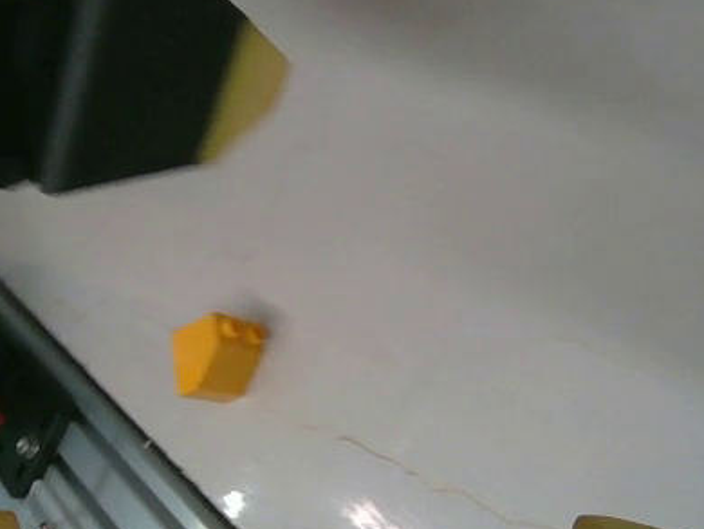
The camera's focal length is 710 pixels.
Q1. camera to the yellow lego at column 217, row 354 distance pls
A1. approximately 30.9 centimeters

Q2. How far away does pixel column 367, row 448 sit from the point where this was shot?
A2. approximately 28.8 centimeters

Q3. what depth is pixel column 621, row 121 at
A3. approximately 26.7 centimeters

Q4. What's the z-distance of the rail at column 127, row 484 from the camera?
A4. approximately 36.5 centimeters

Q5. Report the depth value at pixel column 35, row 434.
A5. approximately 40.3 centimeters

